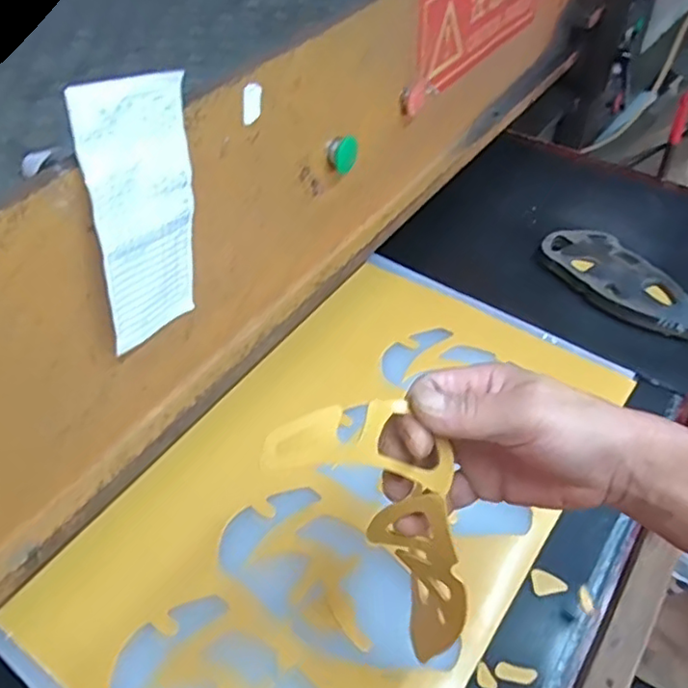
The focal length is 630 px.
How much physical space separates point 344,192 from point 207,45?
0.689ft

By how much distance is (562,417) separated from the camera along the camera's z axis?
1.072 ft

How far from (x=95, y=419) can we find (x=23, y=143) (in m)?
0.229

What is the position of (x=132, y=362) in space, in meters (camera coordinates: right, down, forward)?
(-0.184, 0.016, 0.551)

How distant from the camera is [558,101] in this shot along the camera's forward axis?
1.235m

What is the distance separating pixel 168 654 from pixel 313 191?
1.519ft

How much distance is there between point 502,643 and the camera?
0.541 meters

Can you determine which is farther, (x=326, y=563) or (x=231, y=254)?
(x=231, y=254)

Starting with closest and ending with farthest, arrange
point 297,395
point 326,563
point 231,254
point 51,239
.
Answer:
point 51,239 < point 326,563 < point 231,254 < point 297,395

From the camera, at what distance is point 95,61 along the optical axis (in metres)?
0.583

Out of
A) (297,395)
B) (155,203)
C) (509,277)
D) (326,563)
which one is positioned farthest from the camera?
(509,277)

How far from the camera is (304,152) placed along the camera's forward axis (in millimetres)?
649

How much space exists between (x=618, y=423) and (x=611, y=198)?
754 mm

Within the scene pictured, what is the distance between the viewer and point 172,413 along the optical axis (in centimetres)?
61.2

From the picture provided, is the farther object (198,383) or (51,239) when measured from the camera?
(198,383)

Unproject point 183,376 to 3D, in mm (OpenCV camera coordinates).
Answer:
(-157, 32, 622)

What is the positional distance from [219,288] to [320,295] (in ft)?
0.516

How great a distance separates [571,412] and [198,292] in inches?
14.51

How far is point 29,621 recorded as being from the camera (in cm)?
53.3

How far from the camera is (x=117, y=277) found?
48.6 cm

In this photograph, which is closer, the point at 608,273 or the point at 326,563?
the point at 326,563

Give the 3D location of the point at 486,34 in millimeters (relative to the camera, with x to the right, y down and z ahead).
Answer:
(196, -426, 872)

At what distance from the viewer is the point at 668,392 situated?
0.729 meters
